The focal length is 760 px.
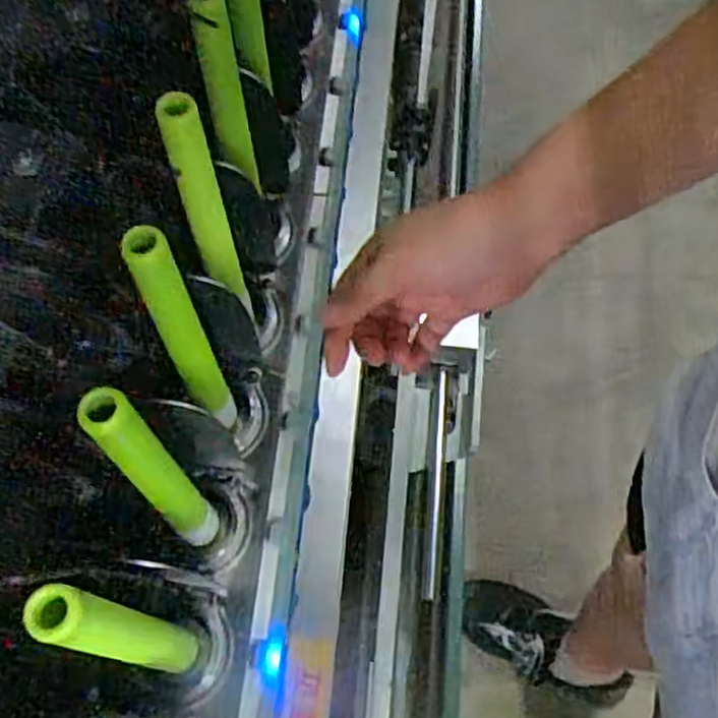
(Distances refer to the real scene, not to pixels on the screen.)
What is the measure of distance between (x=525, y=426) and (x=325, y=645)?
75.7cm

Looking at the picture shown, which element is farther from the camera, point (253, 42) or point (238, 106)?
point (253, 42)

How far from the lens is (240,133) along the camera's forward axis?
450mm

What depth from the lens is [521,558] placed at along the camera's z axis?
1280 millimetres

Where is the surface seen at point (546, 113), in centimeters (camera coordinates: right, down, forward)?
(44.1, -57.8, 178.1)

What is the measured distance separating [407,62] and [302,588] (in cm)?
120.0

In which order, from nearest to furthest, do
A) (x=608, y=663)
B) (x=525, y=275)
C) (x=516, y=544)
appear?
(x=525, y=275), (x=608, y=663), (x=516, y=544)

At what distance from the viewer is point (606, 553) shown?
4.264ft

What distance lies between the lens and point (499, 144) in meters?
1.778

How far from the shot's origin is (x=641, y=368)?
4.570ft

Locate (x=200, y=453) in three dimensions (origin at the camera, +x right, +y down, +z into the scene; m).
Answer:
(-0.097, 0.058, 0.465)

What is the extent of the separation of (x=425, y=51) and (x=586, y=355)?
0.729m

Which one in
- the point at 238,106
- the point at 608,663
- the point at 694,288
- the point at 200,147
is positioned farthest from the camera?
the point at 694,288

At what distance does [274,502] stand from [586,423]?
40.27 inches

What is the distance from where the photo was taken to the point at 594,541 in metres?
1.302

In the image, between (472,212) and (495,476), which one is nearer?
(472,212)

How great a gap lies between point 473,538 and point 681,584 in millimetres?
847

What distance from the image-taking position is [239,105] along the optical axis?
43.1 centimetres

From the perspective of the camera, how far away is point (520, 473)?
52.68 inches

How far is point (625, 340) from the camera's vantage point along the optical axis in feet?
4.700

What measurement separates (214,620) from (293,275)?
23.8cm

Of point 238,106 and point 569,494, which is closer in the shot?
point 238,106

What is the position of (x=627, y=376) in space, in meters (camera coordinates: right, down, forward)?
(0.500, 0.033, 1.406)
